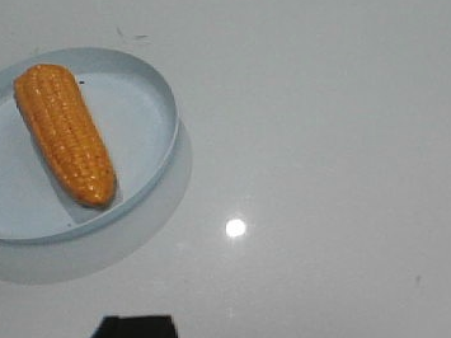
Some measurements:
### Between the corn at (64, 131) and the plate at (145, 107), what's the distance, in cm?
Around 7.9 cm, point to point.

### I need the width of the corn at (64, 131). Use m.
roughly 0.041 m

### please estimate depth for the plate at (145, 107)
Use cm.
Depth: 50.3 cm.

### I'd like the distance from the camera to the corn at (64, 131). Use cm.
Depth: 43.9 cm.

